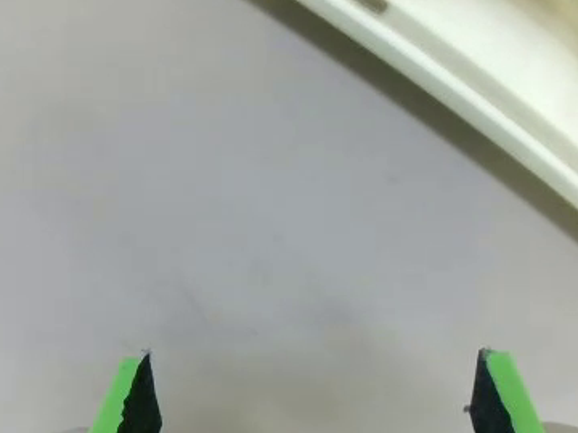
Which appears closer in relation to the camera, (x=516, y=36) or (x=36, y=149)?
(x=516, y=36)

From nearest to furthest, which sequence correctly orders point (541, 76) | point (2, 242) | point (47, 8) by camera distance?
point (541, 76)
point (2, 242)
point (47, 8)

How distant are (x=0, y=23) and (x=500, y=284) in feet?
0.974

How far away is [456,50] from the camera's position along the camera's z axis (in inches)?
9.03

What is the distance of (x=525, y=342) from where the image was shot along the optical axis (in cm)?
28.2

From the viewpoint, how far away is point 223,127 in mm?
280

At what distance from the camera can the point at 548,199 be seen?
0.969 feet

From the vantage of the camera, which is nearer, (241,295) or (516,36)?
(516,36)

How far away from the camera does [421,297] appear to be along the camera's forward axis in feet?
0.915

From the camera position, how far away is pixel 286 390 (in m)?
0.264

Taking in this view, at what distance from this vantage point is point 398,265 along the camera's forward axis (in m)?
0.280

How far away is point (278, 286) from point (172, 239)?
0.177ft

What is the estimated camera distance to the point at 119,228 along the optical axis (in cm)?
26.6

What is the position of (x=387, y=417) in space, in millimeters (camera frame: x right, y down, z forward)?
(47, 98, 268)

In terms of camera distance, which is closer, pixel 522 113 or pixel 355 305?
pixel 522 113

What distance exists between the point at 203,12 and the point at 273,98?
0.198ft

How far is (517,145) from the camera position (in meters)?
0.248

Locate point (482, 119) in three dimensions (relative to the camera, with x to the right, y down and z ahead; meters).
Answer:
(0.087, -0.043, 0.249)

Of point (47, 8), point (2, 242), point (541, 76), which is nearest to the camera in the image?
point (541, 76)

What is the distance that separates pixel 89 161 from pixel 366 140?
137 mm

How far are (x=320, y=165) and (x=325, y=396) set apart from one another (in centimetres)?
11.1

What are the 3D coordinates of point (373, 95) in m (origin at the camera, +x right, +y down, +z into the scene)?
(0.043, -0.062, 0.291)

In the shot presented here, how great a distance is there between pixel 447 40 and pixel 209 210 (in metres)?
0.132
